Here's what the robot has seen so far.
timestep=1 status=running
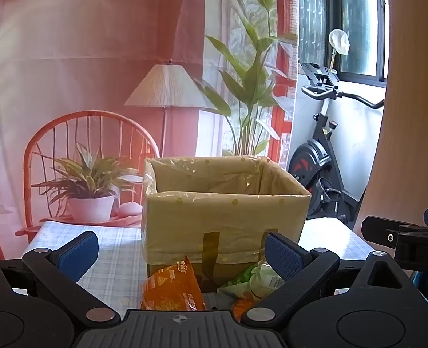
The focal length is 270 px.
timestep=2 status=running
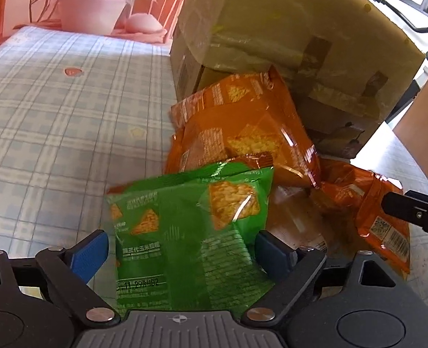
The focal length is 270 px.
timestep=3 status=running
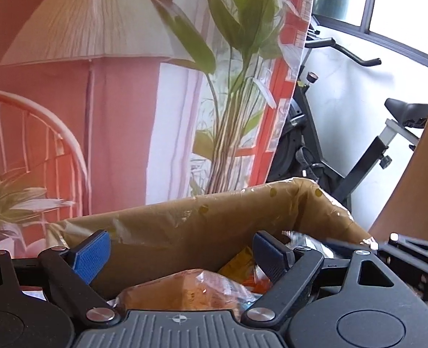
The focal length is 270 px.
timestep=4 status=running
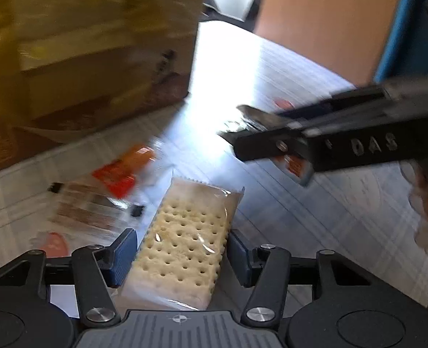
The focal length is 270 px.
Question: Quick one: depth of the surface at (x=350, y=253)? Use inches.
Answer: 7.6 inches

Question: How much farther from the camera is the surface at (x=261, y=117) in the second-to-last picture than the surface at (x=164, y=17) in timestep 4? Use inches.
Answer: 15.4 inches

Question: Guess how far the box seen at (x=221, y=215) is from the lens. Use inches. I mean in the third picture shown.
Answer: 10.4 inches

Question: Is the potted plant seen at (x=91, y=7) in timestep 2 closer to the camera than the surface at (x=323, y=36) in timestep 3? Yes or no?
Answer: yes

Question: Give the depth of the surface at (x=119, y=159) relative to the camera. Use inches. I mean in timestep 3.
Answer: 16.1 inches

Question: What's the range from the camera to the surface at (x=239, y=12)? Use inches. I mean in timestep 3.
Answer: 16.0 inches

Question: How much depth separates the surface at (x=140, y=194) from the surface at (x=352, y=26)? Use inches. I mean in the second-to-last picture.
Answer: 30.2 inches

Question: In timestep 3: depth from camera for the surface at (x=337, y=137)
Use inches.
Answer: 53.4 inches

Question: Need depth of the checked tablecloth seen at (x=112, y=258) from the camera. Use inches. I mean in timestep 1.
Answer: 22.4 inches

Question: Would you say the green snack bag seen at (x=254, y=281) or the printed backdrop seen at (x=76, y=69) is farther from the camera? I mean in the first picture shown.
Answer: the printed backdrop

